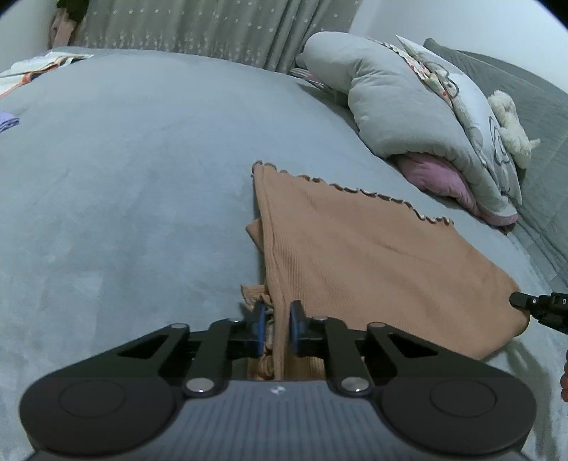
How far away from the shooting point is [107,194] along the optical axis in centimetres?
21.3

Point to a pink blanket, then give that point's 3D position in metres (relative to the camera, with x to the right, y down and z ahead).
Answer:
(436,177), at (0.349, -0.147, 0.494)

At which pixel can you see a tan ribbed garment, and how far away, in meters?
(355,240), 0.257 meters

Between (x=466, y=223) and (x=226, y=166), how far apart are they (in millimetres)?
533

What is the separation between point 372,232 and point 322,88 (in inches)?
44.48

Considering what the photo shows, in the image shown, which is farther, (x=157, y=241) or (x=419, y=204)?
(x=419, y=204)

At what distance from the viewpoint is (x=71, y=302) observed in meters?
0.134

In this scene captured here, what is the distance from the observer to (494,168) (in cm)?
49.1

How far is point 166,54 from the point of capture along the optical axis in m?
0.908

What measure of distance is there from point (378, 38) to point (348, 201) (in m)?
2.332

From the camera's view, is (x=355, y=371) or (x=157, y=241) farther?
(x=157, y=241)

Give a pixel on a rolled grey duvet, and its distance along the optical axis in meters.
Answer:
(408, 103), 0.506 meters

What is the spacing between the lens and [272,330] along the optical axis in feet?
0.479

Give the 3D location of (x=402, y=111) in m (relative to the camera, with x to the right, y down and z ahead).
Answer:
(0.290, -0.309, 0.510)

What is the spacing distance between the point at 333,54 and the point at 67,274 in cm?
92.1

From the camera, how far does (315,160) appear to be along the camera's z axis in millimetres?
414

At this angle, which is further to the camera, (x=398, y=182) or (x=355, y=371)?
(x=398, y=182)

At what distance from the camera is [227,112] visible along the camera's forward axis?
46.0cm

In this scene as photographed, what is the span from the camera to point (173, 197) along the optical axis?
24.0 centimetres

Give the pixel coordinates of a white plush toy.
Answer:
(511, 131)

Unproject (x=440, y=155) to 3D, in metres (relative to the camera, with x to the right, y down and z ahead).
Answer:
(0.363, -0.200, 0.489)
